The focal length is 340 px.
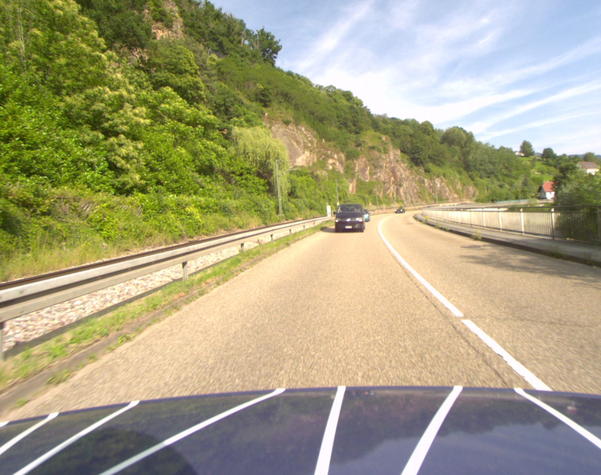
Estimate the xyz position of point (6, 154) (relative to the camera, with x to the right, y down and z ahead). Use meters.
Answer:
(-10.65, -3.13, 14.00)

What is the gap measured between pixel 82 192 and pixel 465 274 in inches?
682

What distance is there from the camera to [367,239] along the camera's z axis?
1814cm

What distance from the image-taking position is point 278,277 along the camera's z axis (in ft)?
28.9

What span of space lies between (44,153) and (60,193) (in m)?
1.85

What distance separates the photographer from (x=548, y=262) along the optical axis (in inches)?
357

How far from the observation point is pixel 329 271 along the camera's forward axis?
30.7 ft

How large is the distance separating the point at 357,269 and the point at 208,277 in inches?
153

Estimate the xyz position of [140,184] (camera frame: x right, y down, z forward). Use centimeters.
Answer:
(-935, -320, 2178)

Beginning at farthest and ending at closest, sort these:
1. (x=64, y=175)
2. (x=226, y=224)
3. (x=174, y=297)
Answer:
(x=226, y=224) > (x=64, y=175) > (x=174, y=297)

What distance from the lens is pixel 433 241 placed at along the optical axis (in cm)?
1597

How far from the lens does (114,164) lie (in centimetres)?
2326

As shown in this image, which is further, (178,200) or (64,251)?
(178,200)

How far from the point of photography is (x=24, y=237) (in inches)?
469

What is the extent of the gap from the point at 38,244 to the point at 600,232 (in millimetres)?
16861

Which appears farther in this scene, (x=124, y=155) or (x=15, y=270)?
(x=124, y=155)

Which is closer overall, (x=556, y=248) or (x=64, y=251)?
(x=556, y=248)

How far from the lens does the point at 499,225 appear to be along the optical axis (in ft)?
52.5

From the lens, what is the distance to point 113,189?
68.9 feet

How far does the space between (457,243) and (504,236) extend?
2.17 m

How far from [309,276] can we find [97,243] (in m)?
8.98

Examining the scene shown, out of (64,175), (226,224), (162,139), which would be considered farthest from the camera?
(162,139)

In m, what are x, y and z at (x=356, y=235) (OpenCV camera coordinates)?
(3.64, -0.17, 21.38)
